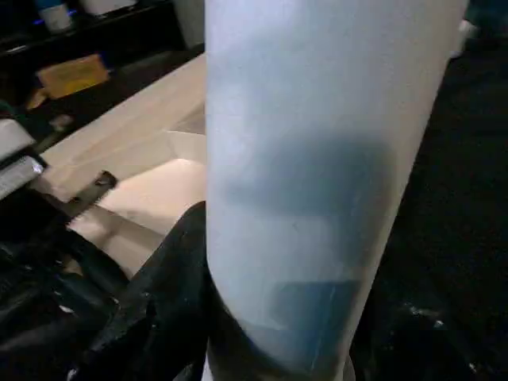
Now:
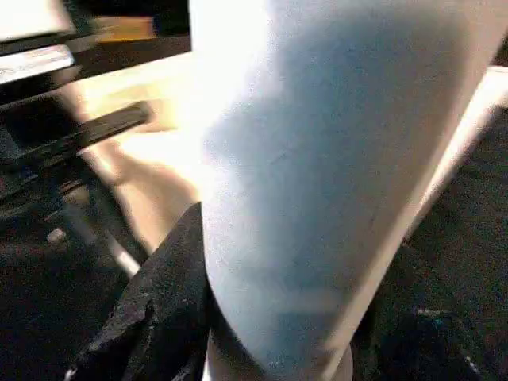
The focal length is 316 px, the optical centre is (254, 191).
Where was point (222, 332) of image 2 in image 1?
on the gripper
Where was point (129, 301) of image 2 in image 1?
on the gripper
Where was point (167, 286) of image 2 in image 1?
on the gripper
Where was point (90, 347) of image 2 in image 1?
on the gripper
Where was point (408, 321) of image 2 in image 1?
on the gripper
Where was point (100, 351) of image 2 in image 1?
on the gripper
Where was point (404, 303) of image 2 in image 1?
on the gripper
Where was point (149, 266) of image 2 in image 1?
on the gripper
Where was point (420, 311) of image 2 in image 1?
on the gripper
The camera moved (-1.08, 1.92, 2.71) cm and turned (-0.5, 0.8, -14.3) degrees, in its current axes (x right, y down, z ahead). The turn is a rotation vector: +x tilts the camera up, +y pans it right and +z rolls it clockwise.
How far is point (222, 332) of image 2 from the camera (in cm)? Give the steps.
Same point in image 1: it moves with the camera, so can't triangulate
Depth by eye: about 7.5 cm
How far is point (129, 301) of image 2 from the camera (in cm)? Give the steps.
Same point in image 1: it moves with the camera, so can't triangulate
Depth by eye: about 6.0 cm
